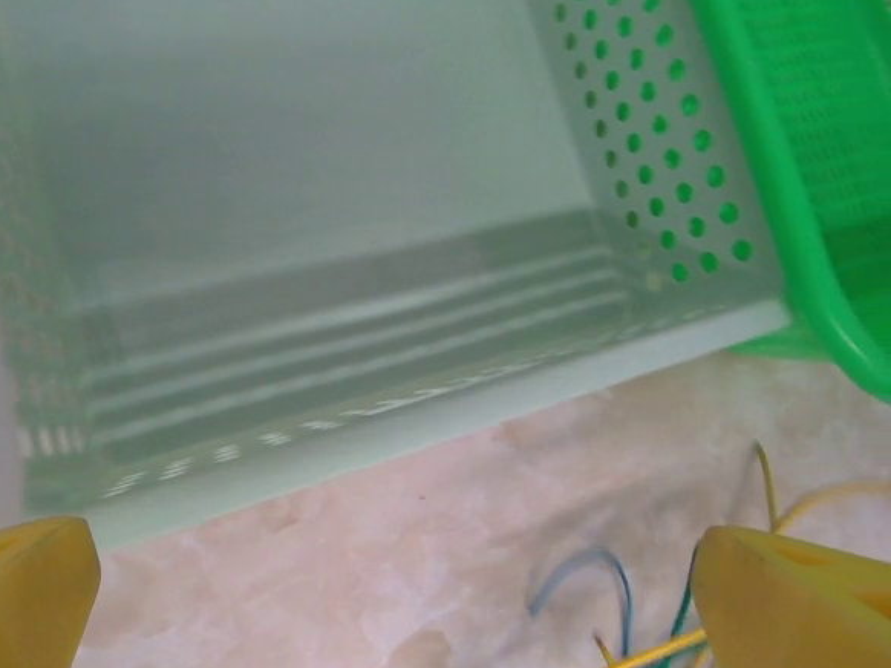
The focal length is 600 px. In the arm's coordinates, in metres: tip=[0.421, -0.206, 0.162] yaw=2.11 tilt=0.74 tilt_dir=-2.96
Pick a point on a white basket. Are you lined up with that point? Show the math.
White basket: pixel (306, 221)
Going straight down, the gripper lands at: (281, 505)
Gap right in the picture ≈ 0.005 m
Gap up in the picture ≈ 0.112 m
Picture right, in the arm's axes = (cos(yaw), sin(yaw)) = (cos(2.11), sin(2.11)) = (-0.513, 0.858)
Picture up, in the arm's axes = (-sin(yaw), cos(yaw)) = (-0.858, -0.513)
Move = gap right × picture right + gap up × picture up = 0.005 × (-0.513, 0.858) + 0.112 × (-0.858, -0.513) = (-0.099, -0.053) m
Target = tip + move = (0.421, -0.206) + (-0.099, -0.053) = (0.322, -0.259) m
Length of the move = √((-0.099)² + (-0.053)²) = 0.112 m
Lined up (within 0.02 m)? 0.112 ≥ 0.02, so no
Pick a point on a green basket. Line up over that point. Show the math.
Green basket: pixel (796, 32)
Going straight down, the gripper lands at: (281, 505)
Gap right in the picture ≈ 0.278 m
Gap up in the picture ≈ 0.256 m
Picture right, in the arm's axes = (cos(yaw), sin(yaw)) = (cos(2.11), sin(2.11)) = (-0.513, 0.858)
Picture up, in the arm's axes = (-sin(yaw), cos(yaw)) = (-0.858, -0.513)
Move = gap right × picture right + gap up × picture up = 0.278 × (-0.513, 0.858) + 0.256 × (-0.858, -0.513) = (-0.362, 0.107) m
Target = tip + move = (0.421, -0.206) + (-0.362, 0.107) = (0.059, -0.099) m
Length of the move = √((-0.362)² + 0.107²) = 0.377 m
Lined up before moving (within 0.02 m)? 0.377 ≥ 0.02, so no
